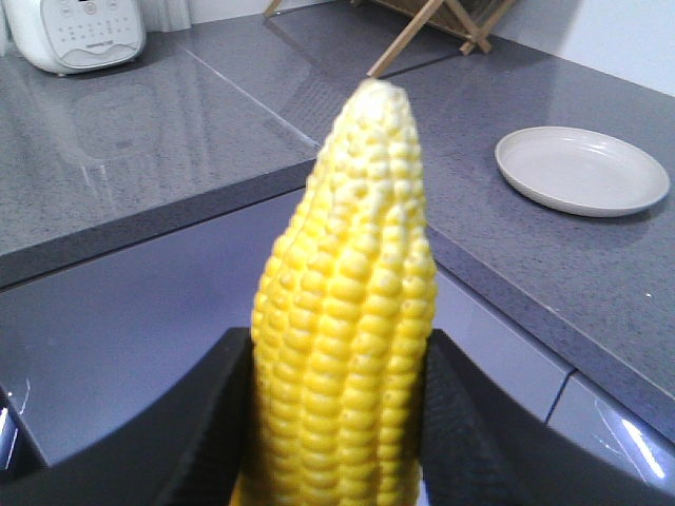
> From where the camera is, is the beige plate at x=580, y=170 the more distant one compared to the point at x=139, y=479?
Yes
> From where the camera is, is the point at x=19, y=220 the more distant one compared to the white cooker at x=77, y=32?
No
> From where the camera is, is the point at x=375, y=445 the more distant one compared to the point at x=84, y=134?
No
